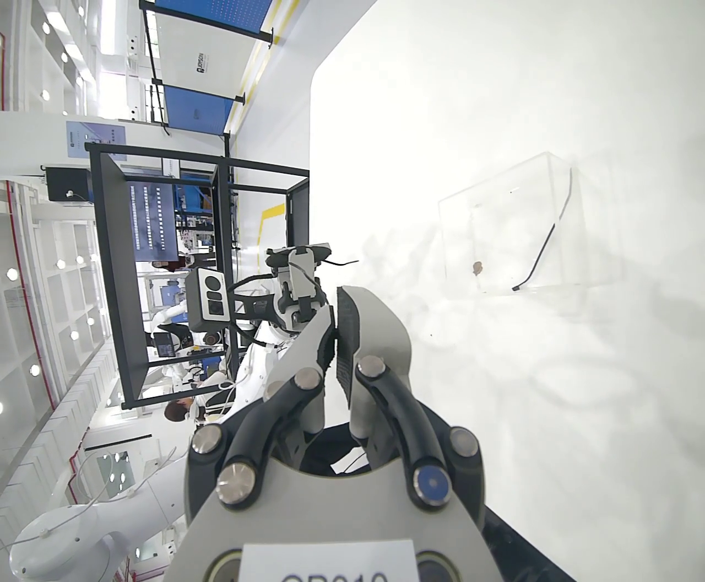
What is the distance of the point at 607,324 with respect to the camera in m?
0.175

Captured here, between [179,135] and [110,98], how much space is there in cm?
190.7

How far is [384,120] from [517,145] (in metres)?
0.208

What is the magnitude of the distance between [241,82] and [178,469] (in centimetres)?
367.0

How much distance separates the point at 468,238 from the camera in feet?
0.875

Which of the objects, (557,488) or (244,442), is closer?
(244,442)

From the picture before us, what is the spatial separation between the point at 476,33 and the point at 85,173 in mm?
4105

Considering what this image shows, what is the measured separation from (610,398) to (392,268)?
25.9 centimetres

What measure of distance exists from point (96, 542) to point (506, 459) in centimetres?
58.2

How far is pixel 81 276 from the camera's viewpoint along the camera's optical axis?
4141mm

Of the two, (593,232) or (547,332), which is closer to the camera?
(593,232)

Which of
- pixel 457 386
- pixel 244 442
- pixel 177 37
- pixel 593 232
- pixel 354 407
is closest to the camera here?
pixel 244 442

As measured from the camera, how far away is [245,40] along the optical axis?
2.302 m

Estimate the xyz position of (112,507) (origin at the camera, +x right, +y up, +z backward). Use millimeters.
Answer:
(-377, -345, -392)

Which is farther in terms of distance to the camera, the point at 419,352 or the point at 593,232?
the point at 419,352

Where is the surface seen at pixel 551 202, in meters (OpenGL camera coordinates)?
(0.161, 0.070, -0.199)

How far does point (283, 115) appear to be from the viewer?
7.236 ft

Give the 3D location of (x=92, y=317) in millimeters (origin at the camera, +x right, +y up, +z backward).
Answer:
(-4336, -431, -4322)

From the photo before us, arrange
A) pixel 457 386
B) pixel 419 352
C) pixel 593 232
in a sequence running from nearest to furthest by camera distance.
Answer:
1. pixel 593 232
2. pixel 457 386
3. pixel 419 352

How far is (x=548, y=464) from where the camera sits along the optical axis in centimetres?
21.4

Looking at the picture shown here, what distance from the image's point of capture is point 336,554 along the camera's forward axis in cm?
4.8

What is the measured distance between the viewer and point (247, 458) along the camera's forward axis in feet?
0.202

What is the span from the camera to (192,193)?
247.2 centimetres
